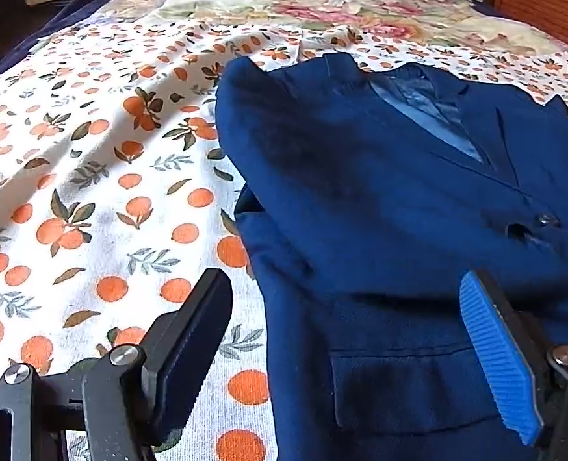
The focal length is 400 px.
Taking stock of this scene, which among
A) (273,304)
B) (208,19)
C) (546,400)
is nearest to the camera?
(546,400)

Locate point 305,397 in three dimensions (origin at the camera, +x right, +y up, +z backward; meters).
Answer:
(0.007, -0.068, -0.154)

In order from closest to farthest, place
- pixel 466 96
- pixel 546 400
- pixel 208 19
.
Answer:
pixel 546 400 < pixel 466 96 < pixel 208 19

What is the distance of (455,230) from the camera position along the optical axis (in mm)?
245

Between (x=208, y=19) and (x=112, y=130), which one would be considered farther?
(x=208, y=19)

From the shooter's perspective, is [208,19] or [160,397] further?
[208,19]

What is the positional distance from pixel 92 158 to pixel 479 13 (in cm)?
143.2

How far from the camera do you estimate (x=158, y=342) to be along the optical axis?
8.7 centimetres

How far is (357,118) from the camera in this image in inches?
15.77

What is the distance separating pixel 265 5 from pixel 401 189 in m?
0.858

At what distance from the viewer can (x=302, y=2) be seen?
1.018 metres

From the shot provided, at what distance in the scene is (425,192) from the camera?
29.7cm

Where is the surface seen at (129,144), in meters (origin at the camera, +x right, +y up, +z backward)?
(-0.141, 0.073, -0.338)

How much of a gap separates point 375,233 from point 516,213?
0.466 feet

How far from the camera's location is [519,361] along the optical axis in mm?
71

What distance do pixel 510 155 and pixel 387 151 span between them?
153mm

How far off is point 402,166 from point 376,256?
14.0 cm

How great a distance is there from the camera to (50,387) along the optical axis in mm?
77

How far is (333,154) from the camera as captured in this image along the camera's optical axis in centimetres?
32.0

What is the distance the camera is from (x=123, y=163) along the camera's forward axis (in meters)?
0.316

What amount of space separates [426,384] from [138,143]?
0.304 meters

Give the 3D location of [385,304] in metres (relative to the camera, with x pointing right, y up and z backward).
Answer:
(0.052, -0.040, -0.207)

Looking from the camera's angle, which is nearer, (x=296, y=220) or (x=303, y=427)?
(x=303, y=427)
